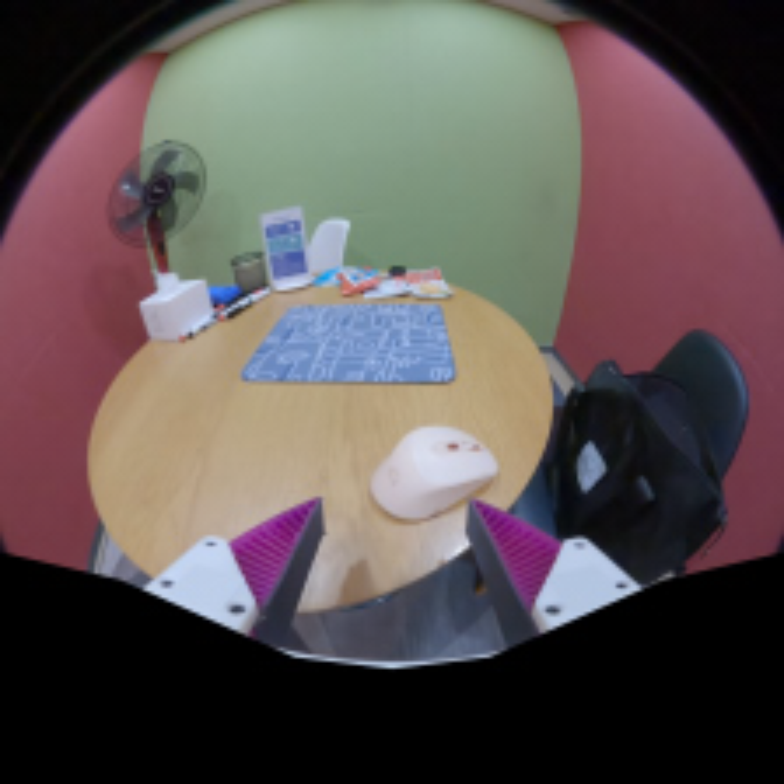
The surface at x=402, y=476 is 3.1cm above the table.
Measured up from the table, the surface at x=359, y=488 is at 0.0cm.
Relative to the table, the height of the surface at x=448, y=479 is 3.1cm.
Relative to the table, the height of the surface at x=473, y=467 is 2.6cm.
